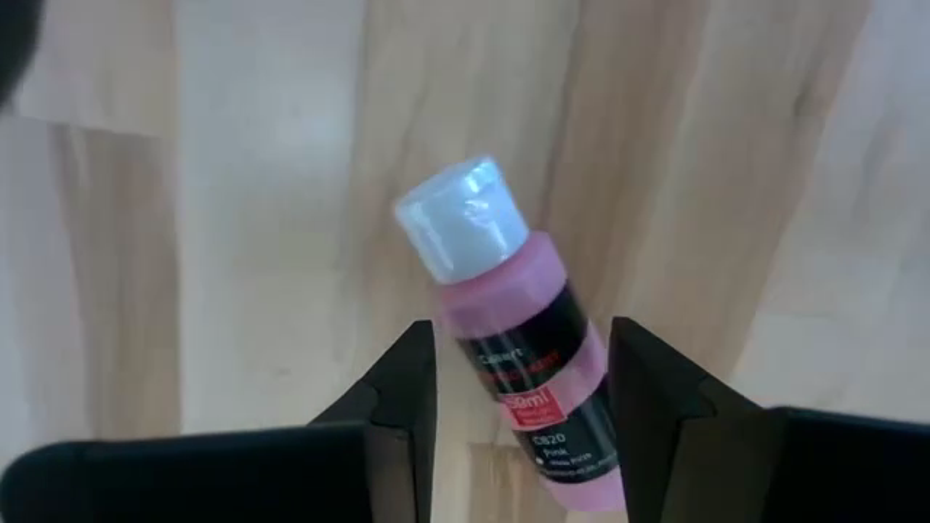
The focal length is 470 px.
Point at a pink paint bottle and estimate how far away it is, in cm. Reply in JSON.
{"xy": [515, 320], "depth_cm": 11.0}
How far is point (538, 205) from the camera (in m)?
0.14
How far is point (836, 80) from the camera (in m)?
0.13
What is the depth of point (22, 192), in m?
0.12
